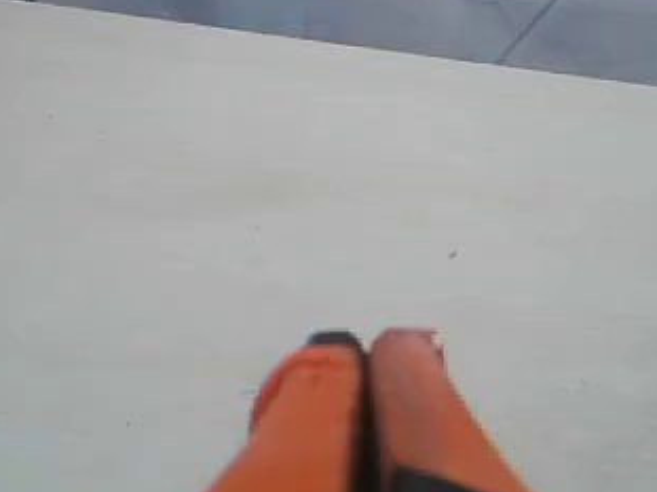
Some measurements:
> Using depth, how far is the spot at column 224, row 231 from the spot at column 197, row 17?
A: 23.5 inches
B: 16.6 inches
B: 16.6 inches
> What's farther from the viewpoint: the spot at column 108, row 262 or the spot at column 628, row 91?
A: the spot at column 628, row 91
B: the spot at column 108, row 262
A: the spot at column 628, row 91
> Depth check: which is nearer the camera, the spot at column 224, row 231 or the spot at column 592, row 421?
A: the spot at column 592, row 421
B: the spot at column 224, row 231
A: the spot at column 592, row 421
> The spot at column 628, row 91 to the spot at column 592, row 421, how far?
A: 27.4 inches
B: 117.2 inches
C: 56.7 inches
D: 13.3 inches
D: 13.3 inches
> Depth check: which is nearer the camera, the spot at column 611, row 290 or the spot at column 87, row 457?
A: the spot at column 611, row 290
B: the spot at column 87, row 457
B: the spot at column 87, row 457
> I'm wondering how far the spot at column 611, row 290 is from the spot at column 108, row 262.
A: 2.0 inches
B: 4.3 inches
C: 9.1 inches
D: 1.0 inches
C: 9.1 inches
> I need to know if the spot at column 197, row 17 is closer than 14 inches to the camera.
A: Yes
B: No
B: No
